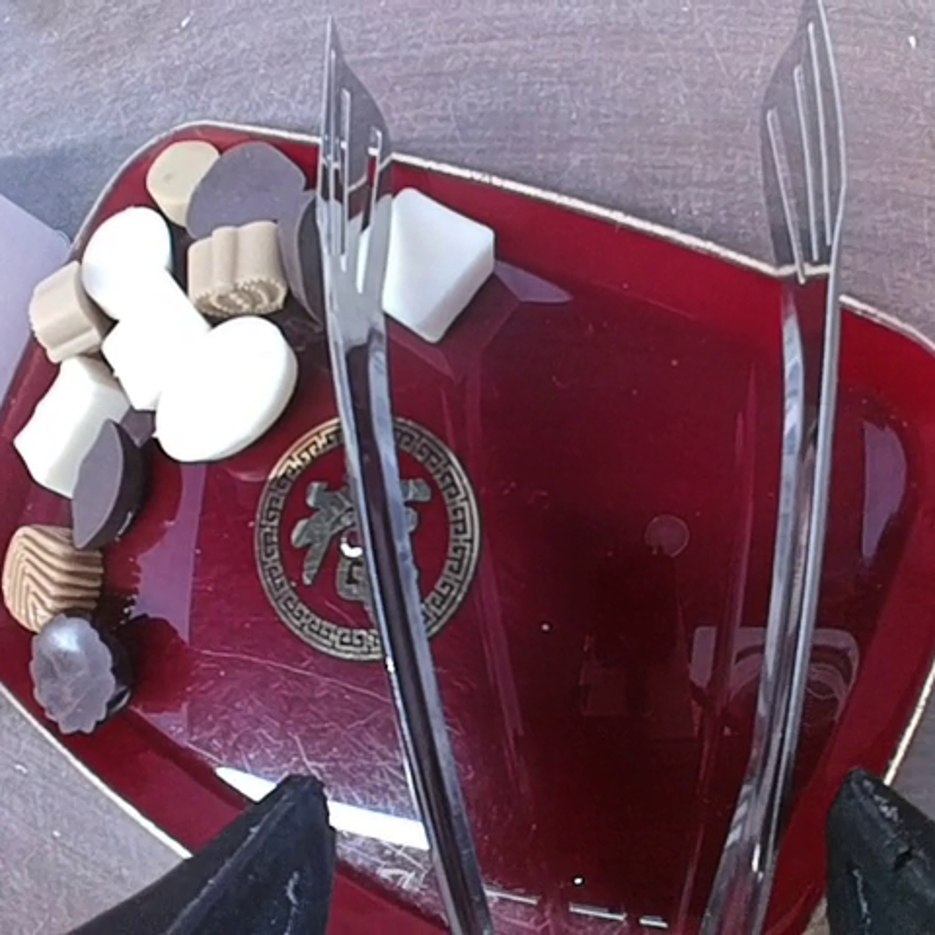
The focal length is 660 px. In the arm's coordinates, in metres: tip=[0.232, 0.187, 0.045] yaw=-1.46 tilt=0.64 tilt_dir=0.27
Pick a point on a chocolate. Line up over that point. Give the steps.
Chocolate: pixel (112, 486)
Where the gripper would land: (596, 763)
Error right in the picture ≈ -0.117 m
Error up in the picture ≈ 0.059 m
Picture right, in the arm's axes = (cos(yaw), sin(yaw)) = (cos(-1.46), sin(-1.46)) = (0.111, -0.994)
Picture up, in the arm's axes = (-sin(yaw), cos(yaw)) = (0.994, 0.111)
Move = error right * picture right + error up * picture up = -0.117 * (0.111, -0.994) + 0.059 * (0.994, 0.111) = (0.046, 0.123) m
Target = tip + move = (0.232, 0.187) + (0.046, 0.123) = (0.278, 0.310) m
Length of the move = sqrt(0.046^2 + 0.123^2) = 0.131 m
Lined up to begin with (within 0.02 m)? 0.131 >= 0.02, so no
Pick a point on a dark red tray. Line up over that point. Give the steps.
Dark red tray: pixel (597, 410)
Where the gripper would land: (596, 763)
Error right in the picture ≈ 0.001 m
Error up in the picture ≈ 0.074 m
Picture right, in the arm's axes = (cos(yaw), sin(yaw)) = (cos(-1.46), sin(-1.46)) = (0.111, -0.994)
Picture up, in the arm's axes = (-sin(yaw), cos(yaw)) = (0.994, 0.111)
Move = error right * picture right + error up * picture up = 0.001 * (0.111, -0.994) + 0.074 * (0.994, 0.111) = (0.074, 0.007) m
Target = tip + move = (0.232, 0.187) + (0.074, 0.007) = (0.306, 0.194) m
Length of the move = sqrt(0.074^2 + 0.007^2) = 0.074 m
Lined up to begin with (within 0.02 m)? 0.074 >= 0.02, so no
